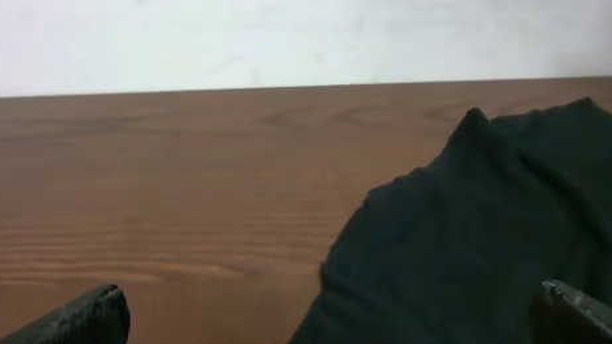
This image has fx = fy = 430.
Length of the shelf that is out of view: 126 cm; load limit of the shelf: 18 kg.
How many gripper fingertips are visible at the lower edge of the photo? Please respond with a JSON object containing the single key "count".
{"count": 2}
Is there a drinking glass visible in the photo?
No, there is not.
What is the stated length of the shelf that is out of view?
126 cm
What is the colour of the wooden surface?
Brown
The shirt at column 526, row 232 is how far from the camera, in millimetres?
345
